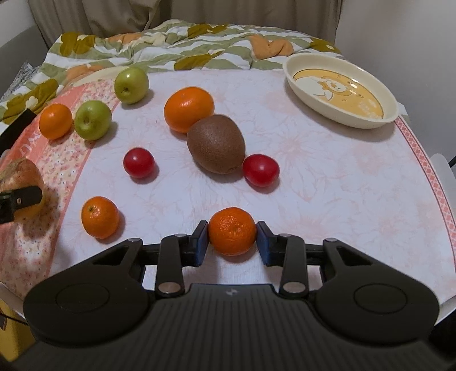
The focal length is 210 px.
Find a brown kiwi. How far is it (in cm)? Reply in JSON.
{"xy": [216, 143], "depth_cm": 18.9}
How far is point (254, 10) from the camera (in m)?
1.085
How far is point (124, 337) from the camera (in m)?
0.034
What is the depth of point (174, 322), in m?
0.042
